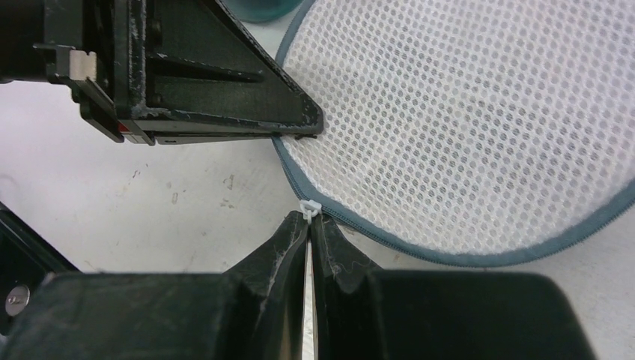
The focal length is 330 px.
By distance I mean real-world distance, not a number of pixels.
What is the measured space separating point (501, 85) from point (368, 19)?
69 millimetres

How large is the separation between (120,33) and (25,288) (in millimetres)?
356

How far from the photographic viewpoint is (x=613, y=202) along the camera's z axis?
0.122m

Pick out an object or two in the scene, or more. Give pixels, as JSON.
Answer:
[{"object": "mesh", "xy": [464, 112]}]

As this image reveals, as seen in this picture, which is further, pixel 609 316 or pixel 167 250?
pixel 167 250

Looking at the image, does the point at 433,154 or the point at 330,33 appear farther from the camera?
the point at 330,33

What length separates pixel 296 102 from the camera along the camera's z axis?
0.152 m

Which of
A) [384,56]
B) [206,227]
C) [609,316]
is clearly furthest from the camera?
[206,227]

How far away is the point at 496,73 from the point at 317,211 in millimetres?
97

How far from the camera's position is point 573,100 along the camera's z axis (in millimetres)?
130

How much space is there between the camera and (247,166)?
304 millimetres

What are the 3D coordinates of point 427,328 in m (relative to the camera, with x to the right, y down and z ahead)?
(0.011, 0.014, 0.030)

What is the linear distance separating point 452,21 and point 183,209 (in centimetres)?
26.8

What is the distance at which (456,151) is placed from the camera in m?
0.137

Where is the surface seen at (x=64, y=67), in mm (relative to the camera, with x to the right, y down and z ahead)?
(-76, -34, 98)

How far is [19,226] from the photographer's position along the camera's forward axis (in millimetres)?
364

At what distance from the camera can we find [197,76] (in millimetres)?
135

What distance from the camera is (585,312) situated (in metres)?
0.203
